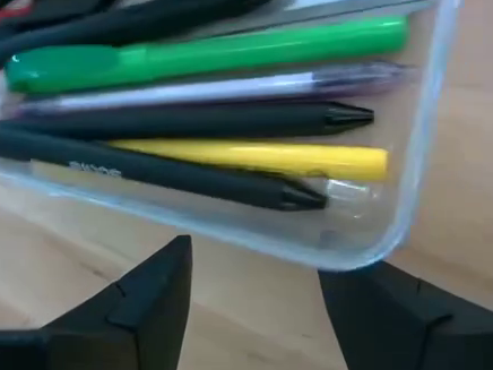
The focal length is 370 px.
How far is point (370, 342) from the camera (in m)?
0.077
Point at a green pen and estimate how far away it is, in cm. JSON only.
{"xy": [206, 56], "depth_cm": 10.5}
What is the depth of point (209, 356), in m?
0.132
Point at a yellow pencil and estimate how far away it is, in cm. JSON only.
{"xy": [257, 157], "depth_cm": 9.9}
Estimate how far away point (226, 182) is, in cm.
9.8
